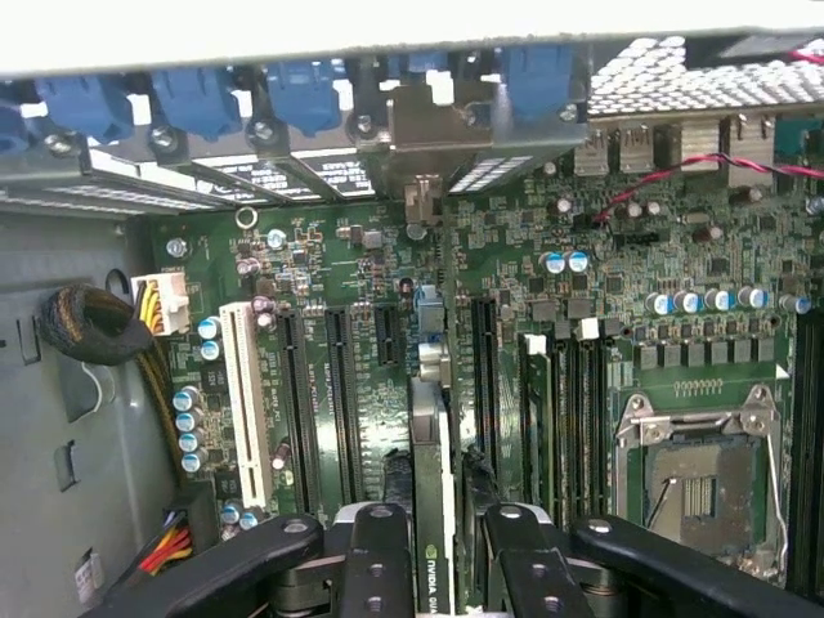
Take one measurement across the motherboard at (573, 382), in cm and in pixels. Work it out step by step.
Actual size: about 27.0 cm
Opposite edges: (179, 416), (793, 364)
Size in the image = sqrt((793 - 179)^2 + (416 - 364)^2) = 616 px
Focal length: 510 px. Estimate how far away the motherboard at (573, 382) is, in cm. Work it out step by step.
Distance from the camera = focal length * actual size / size in the image = 510 * 27.0 / 616 = 22.4 cm
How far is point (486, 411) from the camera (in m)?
0.218
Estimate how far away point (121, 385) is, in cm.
19.4
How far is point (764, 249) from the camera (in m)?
0.217
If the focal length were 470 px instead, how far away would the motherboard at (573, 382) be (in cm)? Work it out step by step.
Distance from the camera = focal length * actual size / size in the image = 470 * 27.0 / 616 = 20.6 cm
